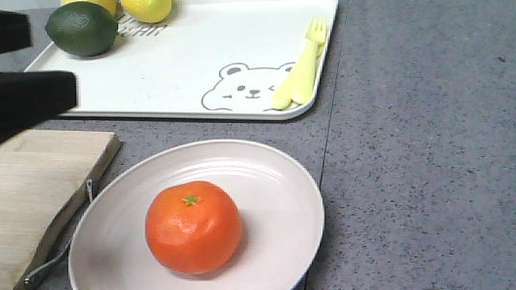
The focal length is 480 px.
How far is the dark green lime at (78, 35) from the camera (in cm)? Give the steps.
Actual size ≈ 6.8 cm
Opposite edges: (70, 53), (94, 4)
Size in pixels = sqrt((94 - 70)^2 + (53 - 4)^2) = 55 px
Depth = focal length * actual size / size in pixels = 480 * 6.8 / 55 = 59.3 cm
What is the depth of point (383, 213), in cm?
38.6
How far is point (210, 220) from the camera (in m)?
0.340
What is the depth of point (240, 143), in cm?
43.1
